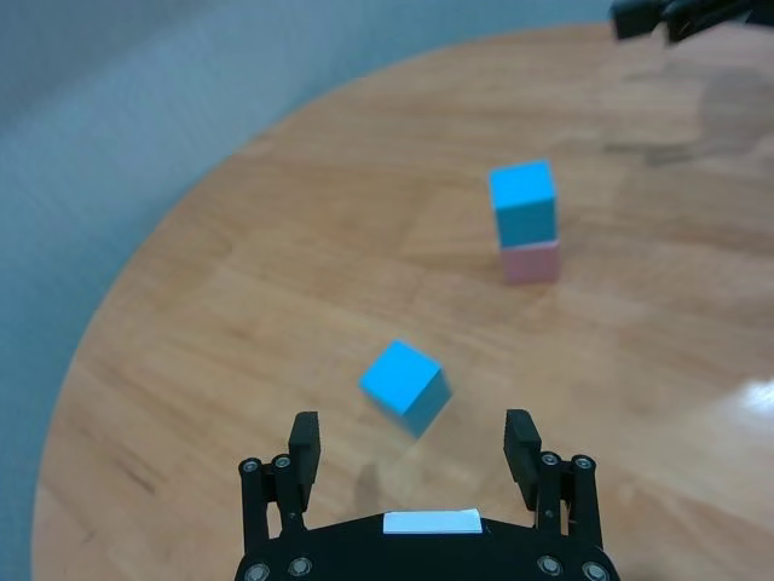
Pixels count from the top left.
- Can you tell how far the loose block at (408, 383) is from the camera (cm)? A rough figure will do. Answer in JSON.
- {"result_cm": 22}
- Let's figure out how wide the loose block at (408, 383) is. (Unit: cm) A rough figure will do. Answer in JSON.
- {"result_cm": 4}
